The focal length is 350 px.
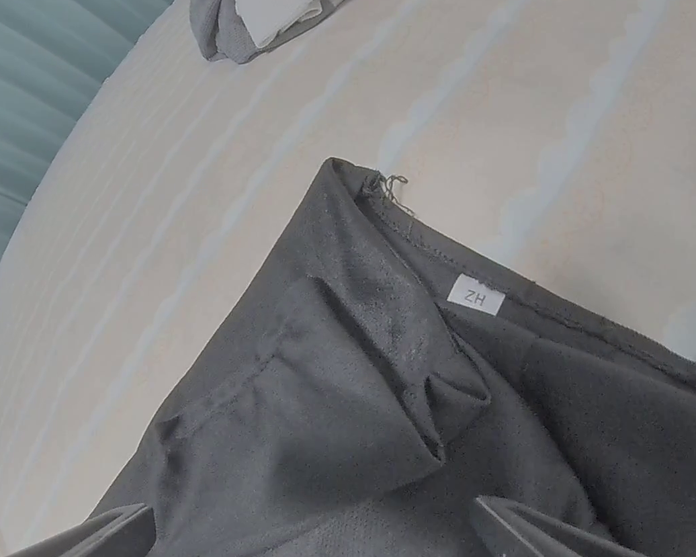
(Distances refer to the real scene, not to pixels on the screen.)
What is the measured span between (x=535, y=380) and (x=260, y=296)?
12.7 centimetres

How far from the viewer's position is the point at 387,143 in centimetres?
18.4

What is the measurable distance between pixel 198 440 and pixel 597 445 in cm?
17.6

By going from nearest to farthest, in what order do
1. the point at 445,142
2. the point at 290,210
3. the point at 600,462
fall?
1. the point at 600,462
2. the point at 445,142
3. the point at 290,210

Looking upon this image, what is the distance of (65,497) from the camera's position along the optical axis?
0.707 feet

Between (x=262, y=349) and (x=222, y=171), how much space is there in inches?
6.14

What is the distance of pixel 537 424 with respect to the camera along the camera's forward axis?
98 millimetres

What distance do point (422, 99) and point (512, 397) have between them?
0.159 meters

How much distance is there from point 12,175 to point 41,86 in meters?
0.394

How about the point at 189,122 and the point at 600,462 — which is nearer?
the point at 600,462

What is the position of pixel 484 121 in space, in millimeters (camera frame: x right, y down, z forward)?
(67, -77, 163)

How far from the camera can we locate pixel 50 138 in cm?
107.8

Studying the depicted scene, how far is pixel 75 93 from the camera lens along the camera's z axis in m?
1.057

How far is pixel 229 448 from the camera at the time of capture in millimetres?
148

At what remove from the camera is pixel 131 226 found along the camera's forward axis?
304 millimetres

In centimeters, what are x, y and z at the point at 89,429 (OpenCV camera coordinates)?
(-21.8, 12.2, 22.6)

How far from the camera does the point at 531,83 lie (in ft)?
0.519

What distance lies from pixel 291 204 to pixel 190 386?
0.119 m

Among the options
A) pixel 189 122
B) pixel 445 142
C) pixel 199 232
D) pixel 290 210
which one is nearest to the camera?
pixel 445 142

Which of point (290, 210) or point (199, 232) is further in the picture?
point (199, 232)

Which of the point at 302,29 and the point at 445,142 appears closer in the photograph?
the point at 445,142

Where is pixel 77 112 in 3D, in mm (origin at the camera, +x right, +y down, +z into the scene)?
(-1046, -713, 1100)

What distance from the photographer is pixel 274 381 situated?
0.491 ft
